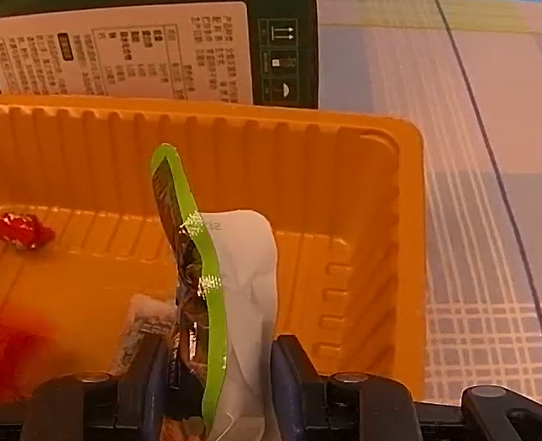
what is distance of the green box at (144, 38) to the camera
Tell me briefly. Close to 31.6 centimeters.
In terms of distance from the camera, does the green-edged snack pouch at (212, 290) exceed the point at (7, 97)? no
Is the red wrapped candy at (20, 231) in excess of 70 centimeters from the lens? no
